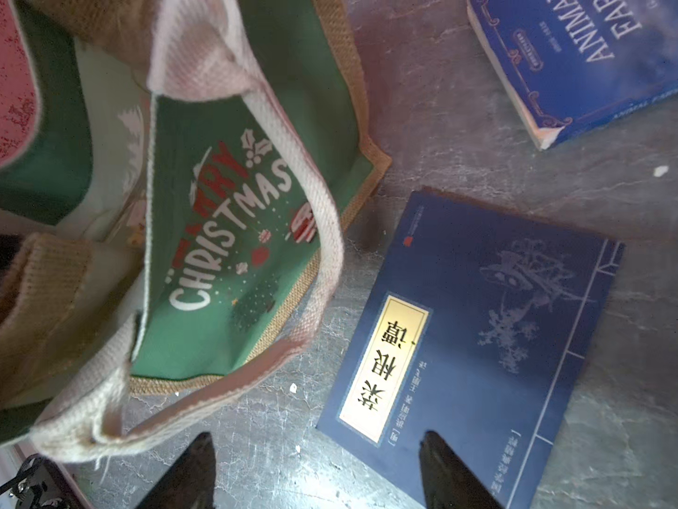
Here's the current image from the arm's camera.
- est. length of the navy book at column 465, row 355: 7.6 inches
- the white strap handle vs the navy book at column 465, row 355 farther: The navy book
- the yellow label span across: 1.3 inches
